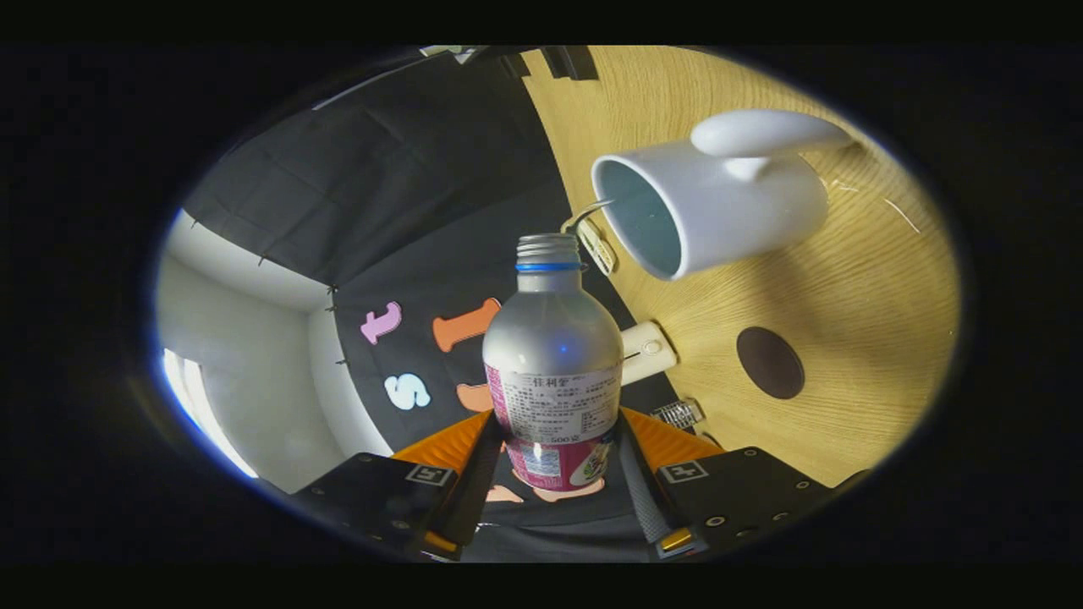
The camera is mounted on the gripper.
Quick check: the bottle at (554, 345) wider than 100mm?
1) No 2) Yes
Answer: 1) No
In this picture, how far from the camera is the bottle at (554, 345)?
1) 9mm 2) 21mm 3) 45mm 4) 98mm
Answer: 4) 98mm
